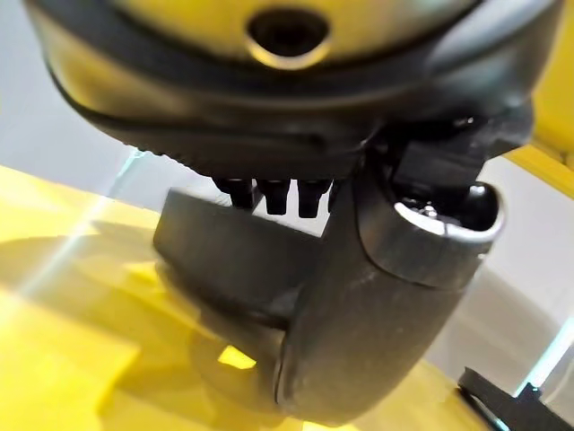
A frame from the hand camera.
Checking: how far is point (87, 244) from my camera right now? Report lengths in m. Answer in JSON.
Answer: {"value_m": 0.11}
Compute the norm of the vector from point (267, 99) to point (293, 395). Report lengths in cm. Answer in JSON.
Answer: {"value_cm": 7}
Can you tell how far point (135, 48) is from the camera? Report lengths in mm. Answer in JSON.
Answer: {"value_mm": 44}
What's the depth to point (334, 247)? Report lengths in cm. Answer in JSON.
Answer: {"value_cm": 6}
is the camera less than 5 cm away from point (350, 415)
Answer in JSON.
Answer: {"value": false}
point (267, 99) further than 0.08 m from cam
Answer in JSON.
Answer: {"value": false}
